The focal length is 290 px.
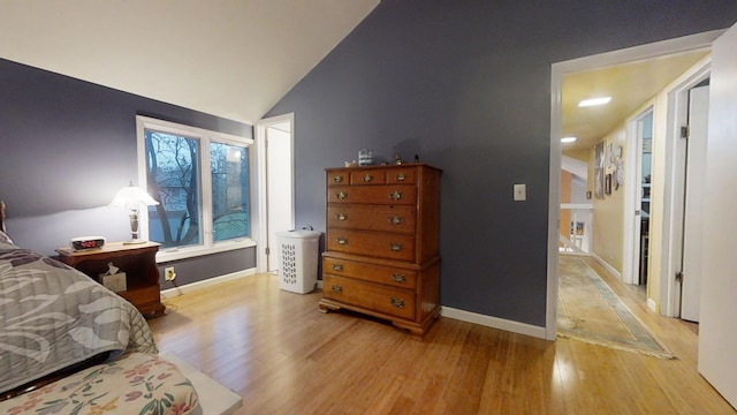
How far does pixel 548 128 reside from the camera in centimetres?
203

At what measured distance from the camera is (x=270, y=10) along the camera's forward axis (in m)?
2.40

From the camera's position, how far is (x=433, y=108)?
247cm

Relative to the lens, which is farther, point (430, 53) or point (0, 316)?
point (430, 53)

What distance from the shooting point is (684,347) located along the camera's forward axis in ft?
6.30

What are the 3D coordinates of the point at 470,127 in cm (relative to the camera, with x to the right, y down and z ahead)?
(82, -64, 232)

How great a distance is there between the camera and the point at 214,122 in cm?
323

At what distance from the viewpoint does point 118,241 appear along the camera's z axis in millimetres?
2562

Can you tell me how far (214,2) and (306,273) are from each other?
245cm

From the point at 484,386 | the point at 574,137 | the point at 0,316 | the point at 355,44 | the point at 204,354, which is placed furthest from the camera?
the point at 574,137

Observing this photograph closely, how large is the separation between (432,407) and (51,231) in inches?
117

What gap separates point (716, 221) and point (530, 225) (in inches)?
34.7

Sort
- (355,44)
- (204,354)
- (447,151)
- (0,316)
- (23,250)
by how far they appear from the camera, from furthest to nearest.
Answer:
1. (355,44)
2. (447,151)
3. (204,354)
4. (23,250)
5. (0,316)

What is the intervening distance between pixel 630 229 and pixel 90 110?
5.44m

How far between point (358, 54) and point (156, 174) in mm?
2353

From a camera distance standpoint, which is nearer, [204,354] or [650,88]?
[204,354]

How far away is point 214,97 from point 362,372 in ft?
9.52

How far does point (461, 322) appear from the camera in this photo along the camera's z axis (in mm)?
2373

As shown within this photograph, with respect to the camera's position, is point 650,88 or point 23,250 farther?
point 650,88

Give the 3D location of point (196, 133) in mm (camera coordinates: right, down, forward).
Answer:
(-1827, -788, 3070)

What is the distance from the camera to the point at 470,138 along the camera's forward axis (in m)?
2.32

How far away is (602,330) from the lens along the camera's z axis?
7.18 ft

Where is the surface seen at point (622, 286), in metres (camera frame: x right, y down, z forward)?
(2.83, 0.88, 3.23)
